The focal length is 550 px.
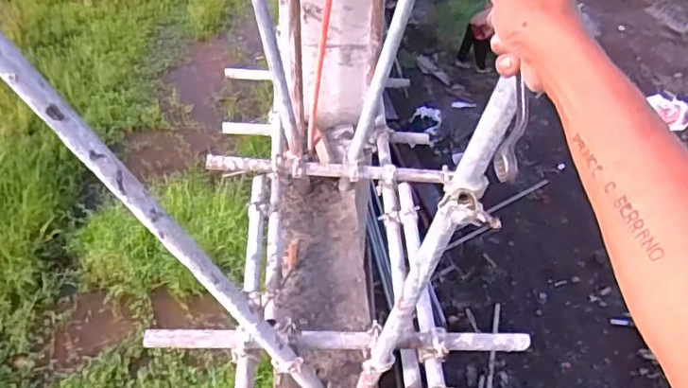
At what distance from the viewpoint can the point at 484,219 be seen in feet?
3.295

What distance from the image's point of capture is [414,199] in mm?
1909

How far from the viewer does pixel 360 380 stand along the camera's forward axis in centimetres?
145.8

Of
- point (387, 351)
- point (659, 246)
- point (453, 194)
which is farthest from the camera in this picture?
point (387, 351)

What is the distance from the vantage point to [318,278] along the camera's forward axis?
68.41 inches

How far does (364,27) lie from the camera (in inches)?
77.25

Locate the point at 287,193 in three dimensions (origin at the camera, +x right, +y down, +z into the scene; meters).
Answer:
(-0.200, -0.002, 1.969)

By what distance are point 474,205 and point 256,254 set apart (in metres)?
0.785

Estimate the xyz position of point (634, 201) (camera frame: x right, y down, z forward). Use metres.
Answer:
(0.183, 0.004, 0.349)

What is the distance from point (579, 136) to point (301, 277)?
4.644 feet

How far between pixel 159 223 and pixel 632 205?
0.888m

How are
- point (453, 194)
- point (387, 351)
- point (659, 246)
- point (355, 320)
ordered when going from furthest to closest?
point (355, 320) → point (387, 351) → point (453, 194) → point (659, 246)

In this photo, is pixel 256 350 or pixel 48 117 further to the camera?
pixel 256 350

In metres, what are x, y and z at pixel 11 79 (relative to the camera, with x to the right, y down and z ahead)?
(-0.506, -0.175, 0.845)

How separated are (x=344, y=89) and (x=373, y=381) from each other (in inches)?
43.34

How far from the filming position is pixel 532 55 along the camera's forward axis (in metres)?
0.420

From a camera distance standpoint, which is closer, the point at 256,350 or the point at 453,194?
the point at 453,194

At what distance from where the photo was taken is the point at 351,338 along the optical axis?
1.439m

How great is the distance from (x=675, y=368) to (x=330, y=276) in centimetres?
144.4

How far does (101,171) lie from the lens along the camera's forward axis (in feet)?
3.152

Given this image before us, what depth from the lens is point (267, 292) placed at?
1546 millimetres

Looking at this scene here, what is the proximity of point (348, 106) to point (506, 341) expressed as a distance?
3.508 feet

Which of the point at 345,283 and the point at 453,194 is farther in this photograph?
the point at 345,283
